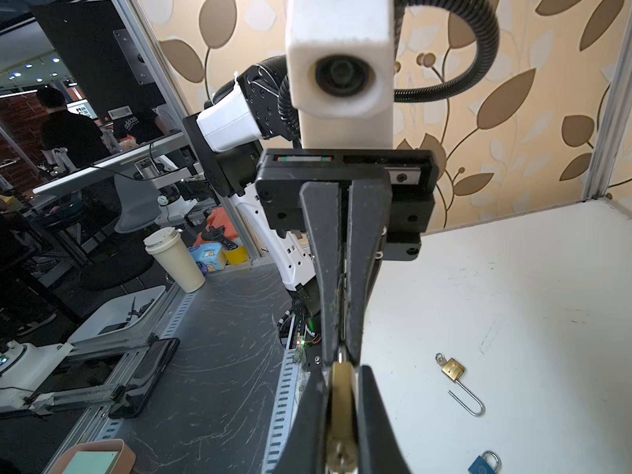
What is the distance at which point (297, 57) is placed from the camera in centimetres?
8.1

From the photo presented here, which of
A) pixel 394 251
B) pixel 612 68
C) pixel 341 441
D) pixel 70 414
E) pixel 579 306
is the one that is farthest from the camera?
pixel 70 414

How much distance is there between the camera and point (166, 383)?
2.097 feet

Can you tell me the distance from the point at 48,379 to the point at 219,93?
0.887 metres

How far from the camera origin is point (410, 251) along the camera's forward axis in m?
0.176

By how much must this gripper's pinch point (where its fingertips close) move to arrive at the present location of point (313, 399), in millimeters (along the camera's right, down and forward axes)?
(-9, -5, -18)

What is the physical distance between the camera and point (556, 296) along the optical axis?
48.1cm

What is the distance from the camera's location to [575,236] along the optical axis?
569mm

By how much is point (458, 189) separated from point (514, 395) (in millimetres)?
506

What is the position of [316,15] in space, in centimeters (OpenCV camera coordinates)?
(0.0, -5.8, 7.3)

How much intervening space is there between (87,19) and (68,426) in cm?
85.4

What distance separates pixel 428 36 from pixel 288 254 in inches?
20.86

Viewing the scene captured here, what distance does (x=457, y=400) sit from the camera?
0.413m

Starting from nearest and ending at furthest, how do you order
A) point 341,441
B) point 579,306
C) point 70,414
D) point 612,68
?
1. point 341,441
2. point 579,306
3. point 612,68
4. point 70,414

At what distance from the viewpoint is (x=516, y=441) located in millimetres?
352

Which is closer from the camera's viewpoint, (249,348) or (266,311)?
(249,348)

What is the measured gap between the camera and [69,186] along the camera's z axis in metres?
0.758

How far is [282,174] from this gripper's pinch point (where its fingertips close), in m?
0.096

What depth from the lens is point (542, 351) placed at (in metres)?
0.421

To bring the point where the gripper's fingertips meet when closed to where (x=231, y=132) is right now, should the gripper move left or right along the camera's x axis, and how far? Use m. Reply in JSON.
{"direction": "left", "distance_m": 0.112}

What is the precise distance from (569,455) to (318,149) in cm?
48.8

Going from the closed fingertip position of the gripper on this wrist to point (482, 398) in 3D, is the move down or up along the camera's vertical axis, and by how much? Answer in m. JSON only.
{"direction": "down", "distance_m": 0.193}

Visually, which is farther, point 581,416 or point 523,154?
point 523,154

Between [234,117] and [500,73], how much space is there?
2.036ft

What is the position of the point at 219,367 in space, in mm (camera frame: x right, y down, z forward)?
(-210, 271, 622)

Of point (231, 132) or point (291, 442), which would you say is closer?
point (291, 442)

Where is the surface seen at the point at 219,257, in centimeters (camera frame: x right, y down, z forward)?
(-31.0, 6.3, 91.7)
